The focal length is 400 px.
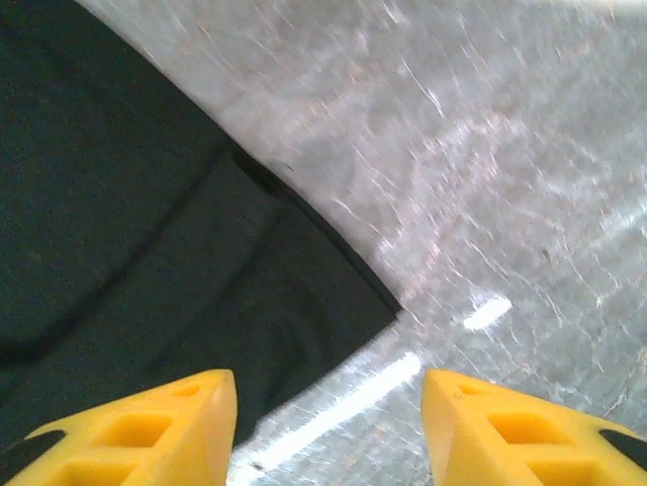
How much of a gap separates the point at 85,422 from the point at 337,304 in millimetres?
136

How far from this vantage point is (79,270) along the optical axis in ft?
0.62

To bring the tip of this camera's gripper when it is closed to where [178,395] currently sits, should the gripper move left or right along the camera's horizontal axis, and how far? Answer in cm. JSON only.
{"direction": "left", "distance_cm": 2.9}

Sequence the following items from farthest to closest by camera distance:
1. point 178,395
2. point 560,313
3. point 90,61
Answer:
point 560,313
point 90,61
point 178,395

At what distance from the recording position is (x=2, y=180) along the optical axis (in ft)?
0.59

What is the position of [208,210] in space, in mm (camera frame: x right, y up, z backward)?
(-55, 14, -184)

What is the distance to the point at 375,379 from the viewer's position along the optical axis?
0.20 m

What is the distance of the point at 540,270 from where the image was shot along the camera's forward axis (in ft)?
0.63

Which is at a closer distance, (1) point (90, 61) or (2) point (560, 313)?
(1) point (90, 61)

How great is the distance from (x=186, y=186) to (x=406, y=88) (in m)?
0.11

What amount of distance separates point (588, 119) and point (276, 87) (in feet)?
0.47

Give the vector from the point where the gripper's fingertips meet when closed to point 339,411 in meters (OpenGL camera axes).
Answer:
(0.006, -0.055, -0.113)

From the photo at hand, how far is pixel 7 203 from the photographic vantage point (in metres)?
0.18

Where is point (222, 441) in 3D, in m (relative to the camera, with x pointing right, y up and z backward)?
(-0.022, -0.043, -0.084)

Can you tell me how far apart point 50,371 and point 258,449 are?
0.374 feet

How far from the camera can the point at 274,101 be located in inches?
6.94

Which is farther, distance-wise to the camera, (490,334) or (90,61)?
(490,334)

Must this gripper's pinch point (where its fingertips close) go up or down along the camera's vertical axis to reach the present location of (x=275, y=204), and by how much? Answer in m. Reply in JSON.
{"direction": "up", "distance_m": 0.052}

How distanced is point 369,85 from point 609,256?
14.3cm

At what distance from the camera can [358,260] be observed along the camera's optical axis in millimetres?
190

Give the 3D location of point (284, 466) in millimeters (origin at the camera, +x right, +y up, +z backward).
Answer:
(-23, -123, -212)

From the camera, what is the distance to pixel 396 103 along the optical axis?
0.580 feet

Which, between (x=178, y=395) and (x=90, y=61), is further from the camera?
(x=90, y=61)

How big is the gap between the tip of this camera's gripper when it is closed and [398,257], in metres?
0.11

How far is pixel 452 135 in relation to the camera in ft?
0.59

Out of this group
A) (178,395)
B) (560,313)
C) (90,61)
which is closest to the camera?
(178,395)

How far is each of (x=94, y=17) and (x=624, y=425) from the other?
0.33m
